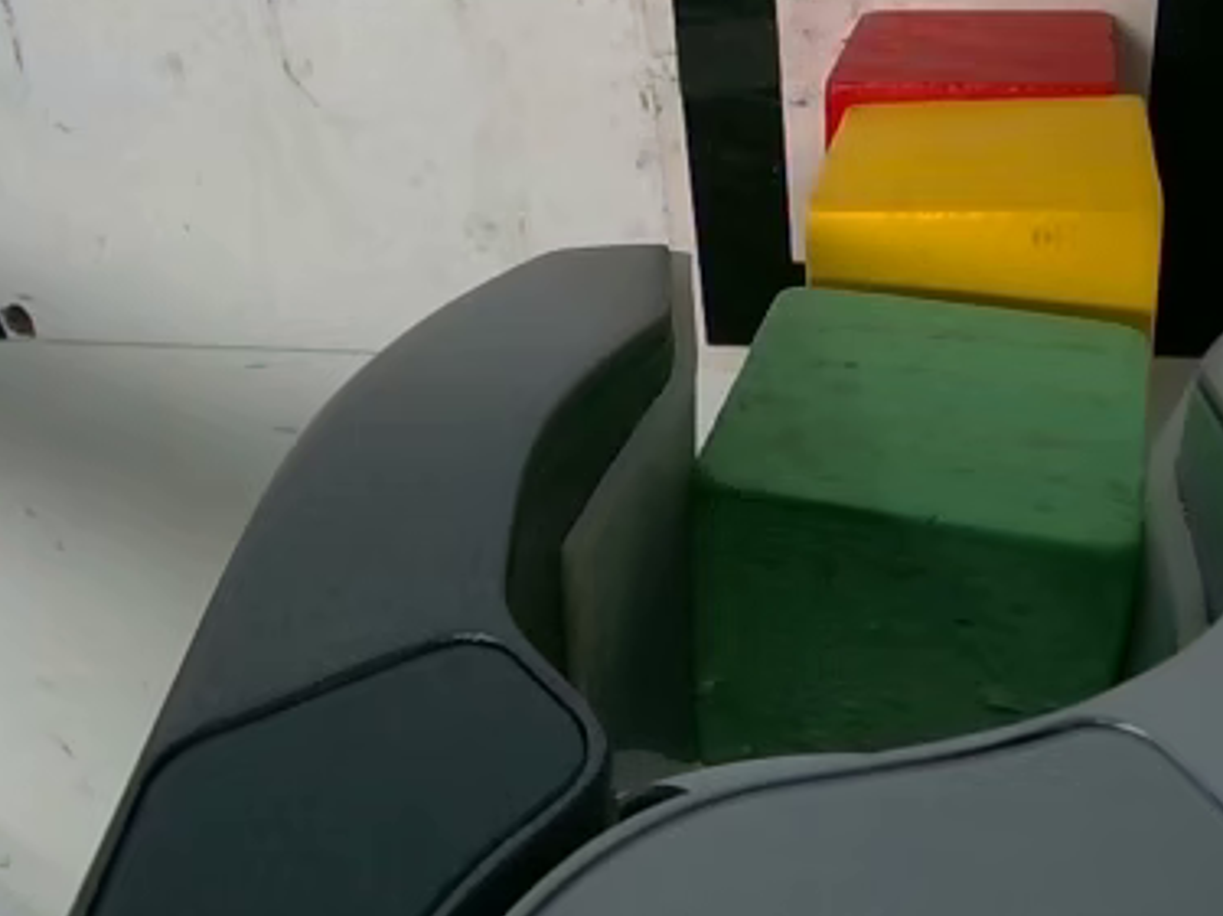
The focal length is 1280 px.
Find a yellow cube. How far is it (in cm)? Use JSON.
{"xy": [963, 200], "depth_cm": 14.2}
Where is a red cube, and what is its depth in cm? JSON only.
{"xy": [898, 60], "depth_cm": 18.5}
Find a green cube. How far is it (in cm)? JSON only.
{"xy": [957, 598], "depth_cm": 10.8}
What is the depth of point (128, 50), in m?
0.250
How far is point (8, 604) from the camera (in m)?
0.351
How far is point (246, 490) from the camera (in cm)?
30.5
